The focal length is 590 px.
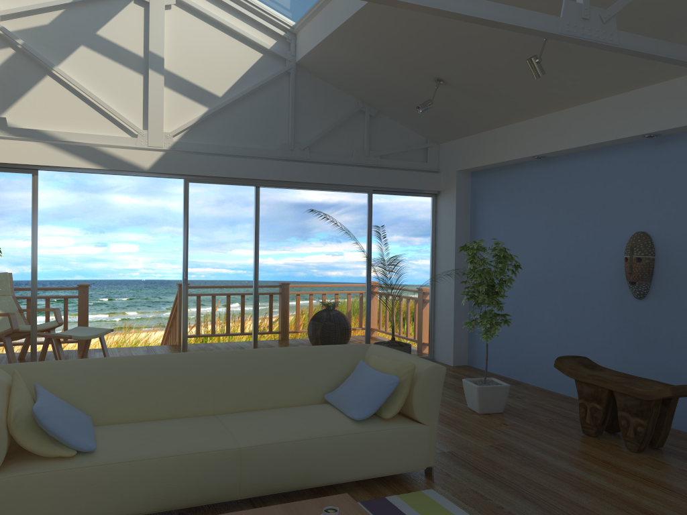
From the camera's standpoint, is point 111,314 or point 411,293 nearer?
point 411,293

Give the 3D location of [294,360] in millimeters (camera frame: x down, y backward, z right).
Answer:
(651, -3761, -312)

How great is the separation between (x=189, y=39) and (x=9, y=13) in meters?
1.55

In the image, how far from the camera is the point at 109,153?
547cm

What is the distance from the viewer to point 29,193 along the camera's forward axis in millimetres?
5323

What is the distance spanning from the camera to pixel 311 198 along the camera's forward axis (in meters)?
6.37

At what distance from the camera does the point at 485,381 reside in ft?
15.9

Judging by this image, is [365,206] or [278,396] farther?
[365,206]

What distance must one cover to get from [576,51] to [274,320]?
12.3ft

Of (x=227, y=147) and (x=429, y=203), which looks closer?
(x=227, y=147)

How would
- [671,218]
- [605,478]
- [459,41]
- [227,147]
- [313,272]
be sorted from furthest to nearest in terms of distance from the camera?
[313,272] → [227,147] → [459,41] → [671,218] → [605,478]

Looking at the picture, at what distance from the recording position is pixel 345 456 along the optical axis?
310 cm

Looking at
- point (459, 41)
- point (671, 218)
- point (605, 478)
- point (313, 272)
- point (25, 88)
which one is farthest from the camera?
point (313, 272)

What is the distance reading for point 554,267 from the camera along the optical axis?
5562 millimetres

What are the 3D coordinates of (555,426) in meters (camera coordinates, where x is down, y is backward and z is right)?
(1.26, -4.44, 1.58)

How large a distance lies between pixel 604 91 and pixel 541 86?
500mm

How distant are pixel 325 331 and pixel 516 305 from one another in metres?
2.03

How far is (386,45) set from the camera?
5230 millimetres

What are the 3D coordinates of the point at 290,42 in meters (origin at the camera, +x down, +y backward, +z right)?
(-2.25, -6.21, -0.55)

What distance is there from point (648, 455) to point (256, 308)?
12.3 feet

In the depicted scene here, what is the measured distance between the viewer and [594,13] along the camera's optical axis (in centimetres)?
265

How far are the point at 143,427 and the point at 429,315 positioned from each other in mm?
4480

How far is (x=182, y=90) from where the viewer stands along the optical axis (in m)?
5.83
